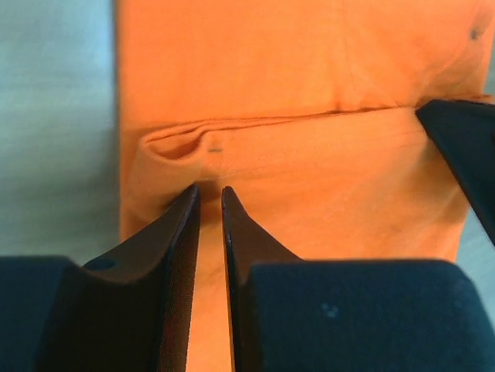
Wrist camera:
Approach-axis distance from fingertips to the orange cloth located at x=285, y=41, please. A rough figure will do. That'd be 5 centimetres.
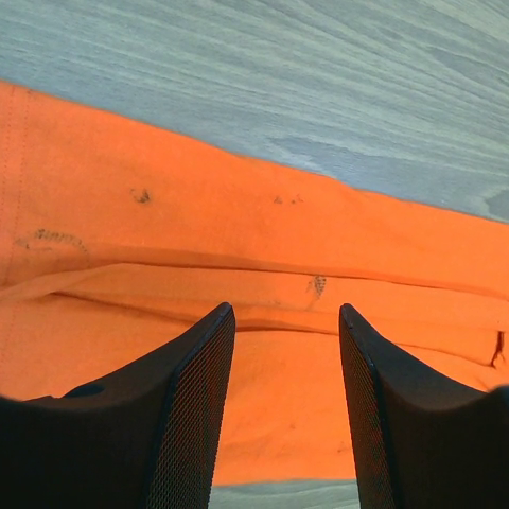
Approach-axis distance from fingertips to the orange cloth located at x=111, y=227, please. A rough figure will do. That'd be 7 centimetres.
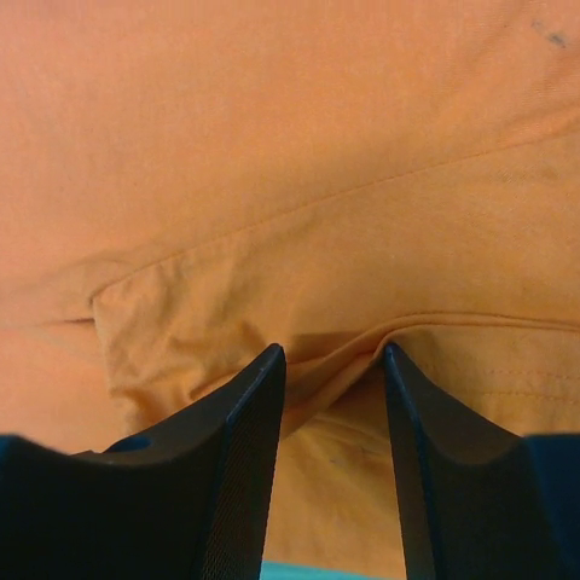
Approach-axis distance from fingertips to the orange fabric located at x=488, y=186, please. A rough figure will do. That'd be 3 centimetres.
